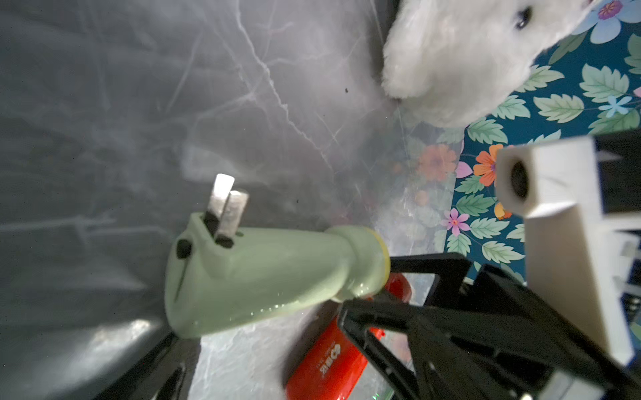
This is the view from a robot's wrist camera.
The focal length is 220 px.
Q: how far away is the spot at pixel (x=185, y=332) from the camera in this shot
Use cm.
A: around 7.1 centimetres
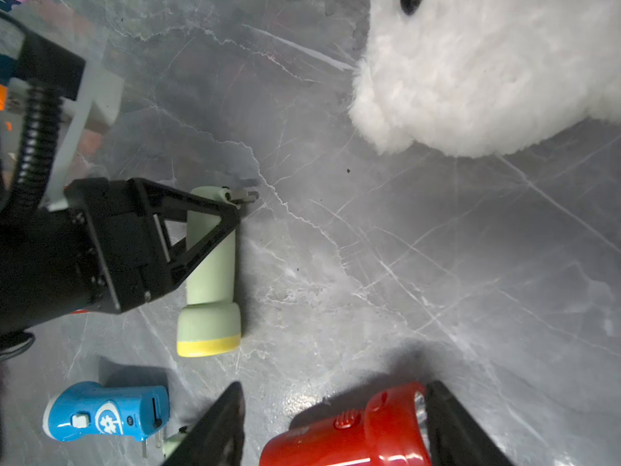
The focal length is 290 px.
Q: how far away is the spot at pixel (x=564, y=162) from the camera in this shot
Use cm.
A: around 15.1 centimetres
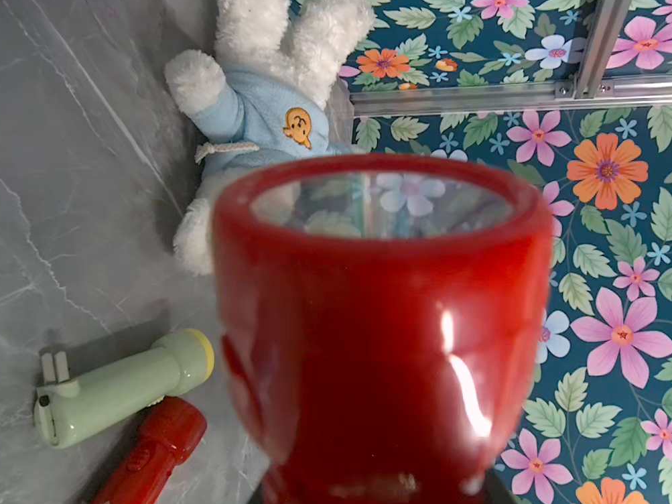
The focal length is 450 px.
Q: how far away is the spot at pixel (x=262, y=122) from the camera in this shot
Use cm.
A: around 39.2 centimetres
